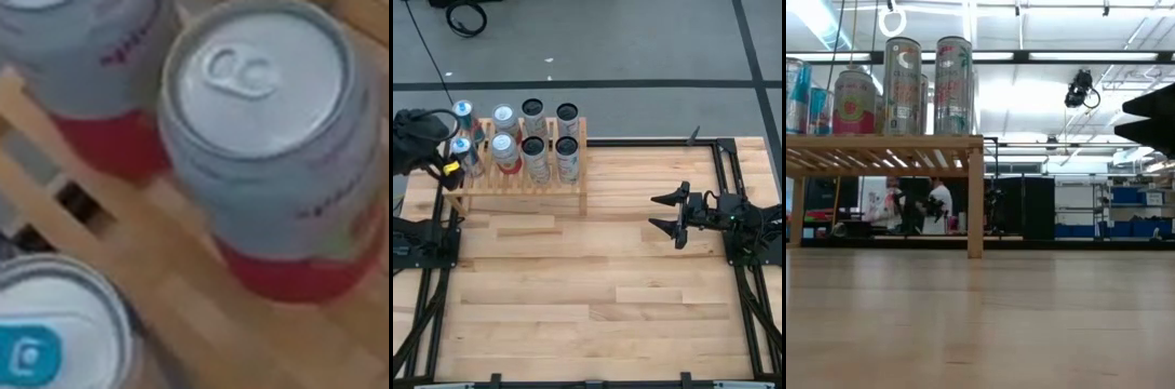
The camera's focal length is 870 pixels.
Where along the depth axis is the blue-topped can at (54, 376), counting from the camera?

20.9 centimetres.

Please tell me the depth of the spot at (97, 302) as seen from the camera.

21.7 centimetres.

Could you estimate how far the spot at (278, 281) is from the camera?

31.4 centimetres.

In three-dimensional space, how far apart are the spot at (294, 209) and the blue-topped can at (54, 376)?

8.6 centimetres.

